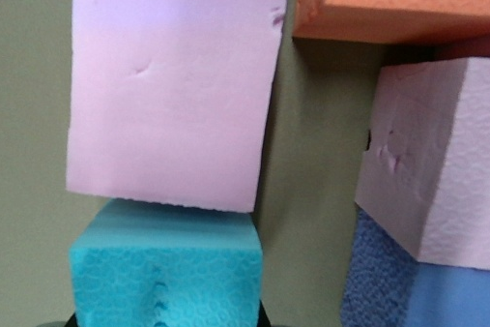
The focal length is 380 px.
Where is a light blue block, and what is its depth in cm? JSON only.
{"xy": [163, 311], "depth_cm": 11.7}
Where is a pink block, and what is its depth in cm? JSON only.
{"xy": [170, 93], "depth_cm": 10.7}
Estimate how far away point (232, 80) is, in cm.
10.5
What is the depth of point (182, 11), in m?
0.102
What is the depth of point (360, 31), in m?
0.131
